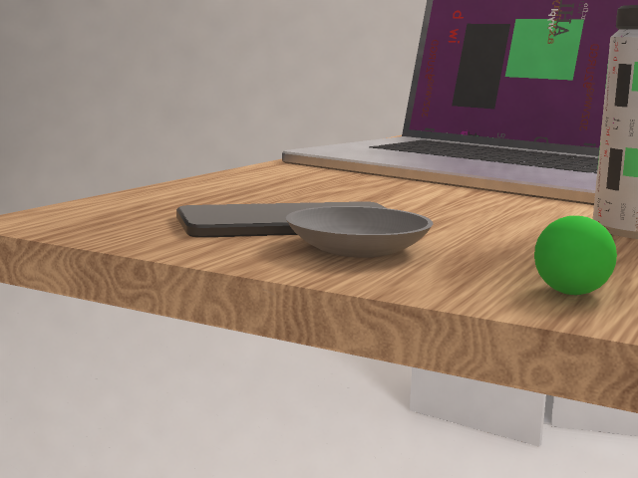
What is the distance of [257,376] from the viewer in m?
2.198

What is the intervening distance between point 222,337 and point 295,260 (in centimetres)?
201.7

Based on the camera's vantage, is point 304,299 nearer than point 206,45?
Yes

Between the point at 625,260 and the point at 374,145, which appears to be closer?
the point at 625,260

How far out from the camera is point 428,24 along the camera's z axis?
1.071 metres

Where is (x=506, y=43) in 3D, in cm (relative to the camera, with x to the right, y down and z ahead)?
(21.3, -22.2, 100.7)

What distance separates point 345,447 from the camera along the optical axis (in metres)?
1.828

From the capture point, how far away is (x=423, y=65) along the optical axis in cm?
106.9

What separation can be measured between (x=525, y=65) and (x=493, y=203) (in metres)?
0.345

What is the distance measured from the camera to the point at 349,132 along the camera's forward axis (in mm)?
3548

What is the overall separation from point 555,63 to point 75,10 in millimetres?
3091

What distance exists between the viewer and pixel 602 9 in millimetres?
945

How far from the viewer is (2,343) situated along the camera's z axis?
2.384 m

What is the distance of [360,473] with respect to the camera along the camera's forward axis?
172.0 centimetres

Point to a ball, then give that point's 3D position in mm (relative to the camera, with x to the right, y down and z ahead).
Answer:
[575,255], at (123, 8, 427)

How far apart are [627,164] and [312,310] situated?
0.257 m

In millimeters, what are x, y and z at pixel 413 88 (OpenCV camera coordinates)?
(114, -183, 1075)

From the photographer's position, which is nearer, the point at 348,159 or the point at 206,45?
the point at 348,159
